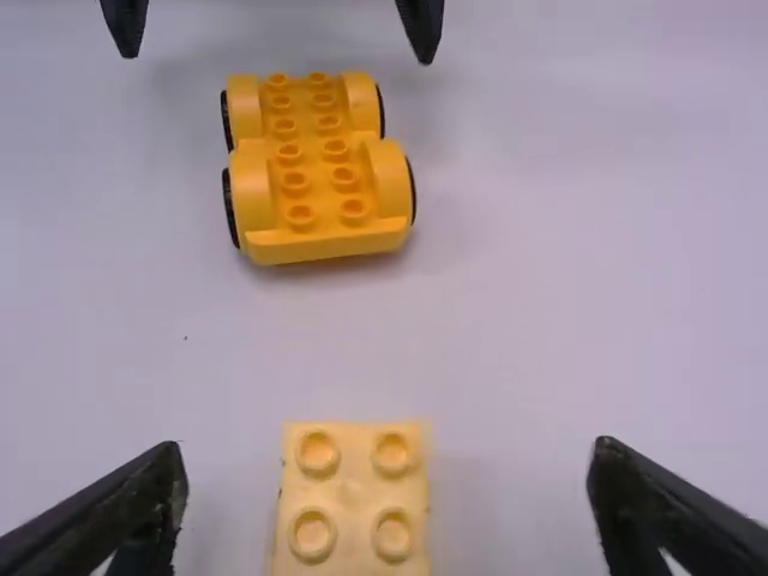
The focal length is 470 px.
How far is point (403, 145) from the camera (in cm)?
21.0
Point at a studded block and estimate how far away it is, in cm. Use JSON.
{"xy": [354, 497], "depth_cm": 9.7}
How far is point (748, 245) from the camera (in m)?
0.186
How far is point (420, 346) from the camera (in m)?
0.147
